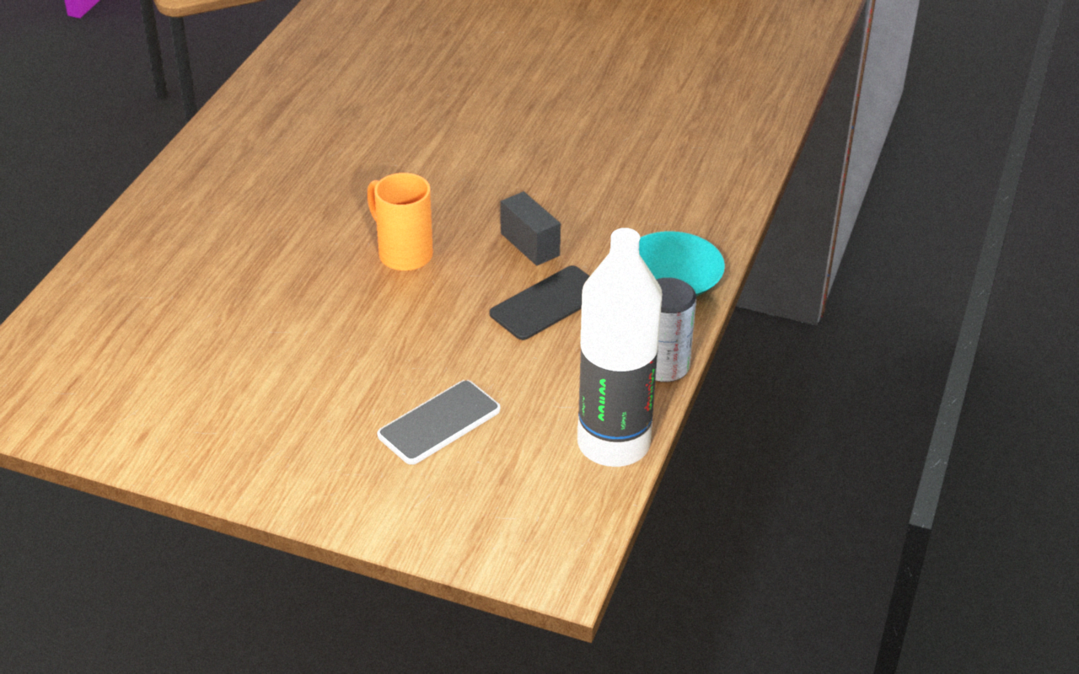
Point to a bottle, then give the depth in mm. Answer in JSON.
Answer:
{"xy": [619, 355], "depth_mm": 1840}

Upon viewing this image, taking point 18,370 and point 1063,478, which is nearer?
point 18,370

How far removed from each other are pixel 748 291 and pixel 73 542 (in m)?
1.38

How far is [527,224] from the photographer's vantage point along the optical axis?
2210mm

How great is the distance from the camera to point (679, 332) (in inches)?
79.12

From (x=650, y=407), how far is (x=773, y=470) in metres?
1.14

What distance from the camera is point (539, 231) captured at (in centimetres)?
219.8

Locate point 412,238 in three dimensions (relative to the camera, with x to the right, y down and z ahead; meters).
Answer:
(-0.168, -0.130, 2.193)

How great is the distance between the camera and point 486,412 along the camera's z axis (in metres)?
2.01

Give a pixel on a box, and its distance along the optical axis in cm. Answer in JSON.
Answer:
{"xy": [530, 228], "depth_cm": 220.6}

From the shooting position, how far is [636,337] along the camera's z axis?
182.6cm

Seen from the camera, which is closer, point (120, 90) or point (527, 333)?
point (527, 333)

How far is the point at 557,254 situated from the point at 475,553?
0.54 metres

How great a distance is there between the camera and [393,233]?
7.174 ft

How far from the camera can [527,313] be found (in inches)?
84.62

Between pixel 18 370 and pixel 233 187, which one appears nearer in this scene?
pixel 18 370

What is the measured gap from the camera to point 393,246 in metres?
2.20

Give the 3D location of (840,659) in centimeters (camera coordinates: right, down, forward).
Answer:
(49.2, 52.6, 270.0)

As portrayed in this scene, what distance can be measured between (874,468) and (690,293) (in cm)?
113.9
